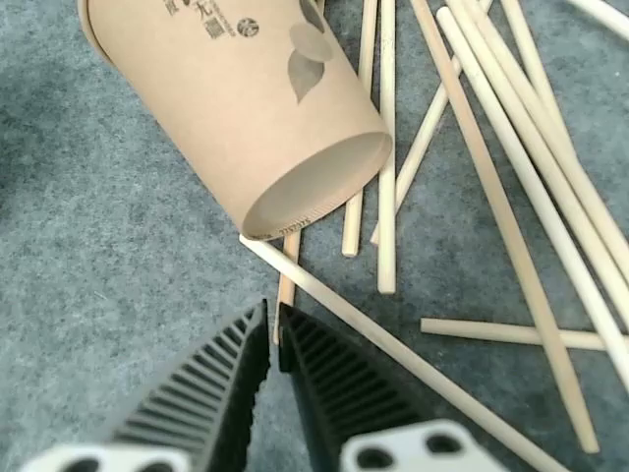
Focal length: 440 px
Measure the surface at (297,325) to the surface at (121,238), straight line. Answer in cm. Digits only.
7.4
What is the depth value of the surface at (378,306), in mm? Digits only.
136
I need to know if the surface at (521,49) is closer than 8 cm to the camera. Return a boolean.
false
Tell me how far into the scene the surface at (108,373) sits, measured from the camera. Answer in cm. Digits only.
14.0
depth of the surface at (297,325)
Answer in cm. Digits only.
11.4
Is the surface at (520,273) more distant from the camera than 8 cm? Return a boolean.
true
